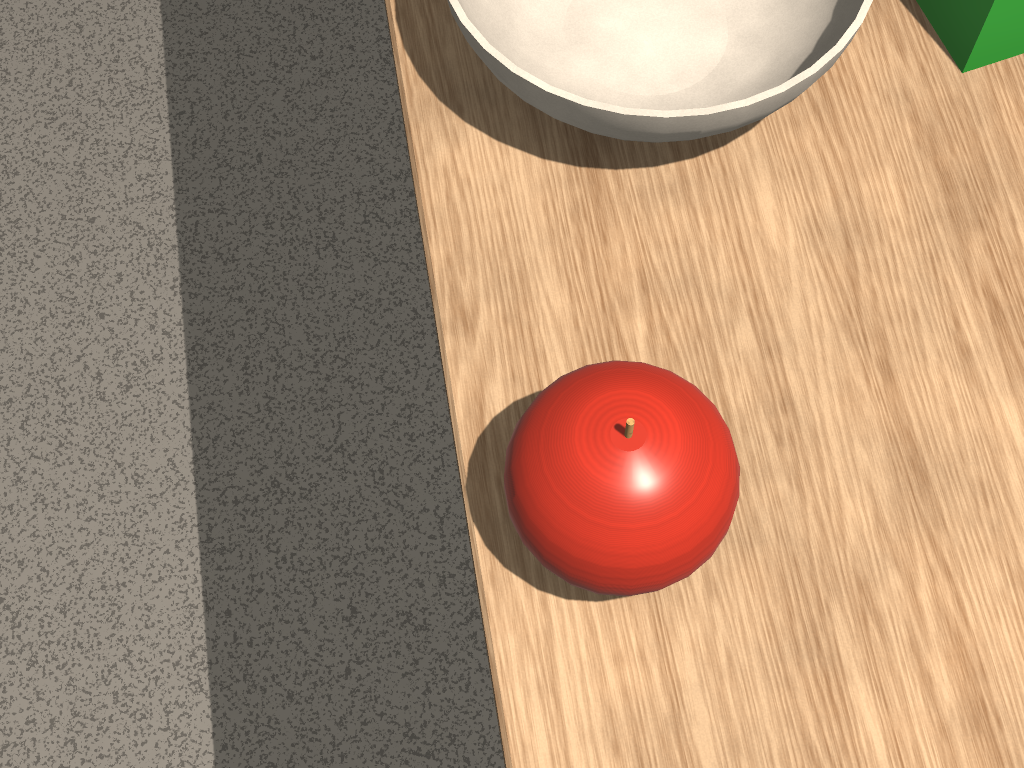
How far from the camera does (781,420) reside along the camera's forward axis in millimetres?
530

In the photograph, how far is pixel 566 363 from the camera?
541mm

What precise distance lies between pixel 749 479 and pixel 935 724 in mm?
106

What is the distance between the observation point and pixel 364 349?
5.185 ft

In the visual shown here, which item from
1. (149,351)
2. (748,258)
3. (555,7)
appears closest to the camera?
(748,258)

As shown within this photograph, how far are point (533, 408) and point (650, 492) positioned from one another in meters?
0.052

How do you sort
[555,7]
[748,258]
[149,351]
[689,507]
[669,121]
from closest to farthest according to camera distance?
1. [689,507]
2. [669,121]
3. [748,258]
4. [555,7]
5. [149,351]

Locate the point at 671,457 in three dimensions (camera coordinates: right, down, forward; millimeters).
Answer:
(50, 23, 447)

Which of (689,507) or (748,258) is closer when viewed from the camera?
(689,507)

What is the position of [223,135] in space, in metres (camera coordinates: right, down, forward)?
(-0.346, -0.298, 1.705)

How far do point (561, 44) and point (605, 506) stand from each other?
24.0 cm

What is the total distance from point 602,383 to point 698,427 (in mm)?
34

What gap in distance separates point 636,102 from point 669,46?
3.3cm

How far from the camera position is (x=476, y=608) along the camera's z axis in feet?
4.764

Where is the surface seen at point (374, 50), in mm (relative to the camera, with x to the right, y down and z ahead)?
(-170, -412, 1758)

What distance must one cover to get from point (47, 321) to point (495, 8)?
3.722 feet

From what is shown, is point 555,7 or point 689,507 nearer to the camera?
point 689,507

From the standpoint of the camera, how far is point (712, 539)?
1.510 feet

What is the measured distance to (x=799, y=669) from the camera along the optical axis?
0.490 metres

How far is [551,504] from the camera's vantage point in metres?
0.451

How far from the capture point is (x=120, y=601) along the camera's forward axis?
145.8 centimetres

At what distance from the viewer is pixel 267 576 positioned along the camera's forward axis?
4.817 feet
